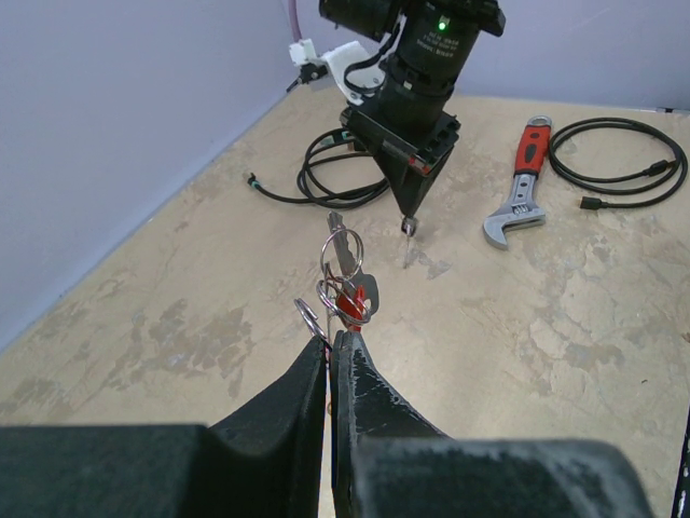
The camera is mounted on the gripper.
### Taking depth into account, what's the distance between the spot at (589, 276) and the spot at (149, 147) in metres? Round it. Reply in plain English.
Looks like 0.64 m.

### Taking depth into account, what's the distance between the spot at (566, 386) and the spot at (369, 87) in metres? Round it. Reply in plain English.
Looks like 0.31 m.

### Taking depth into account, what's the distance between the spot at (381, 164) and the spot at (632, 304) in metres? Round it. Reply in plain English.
Looks like 0.27 m.

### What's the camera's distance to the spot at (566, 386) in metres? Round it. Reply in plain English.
Maybe 0.38 m.

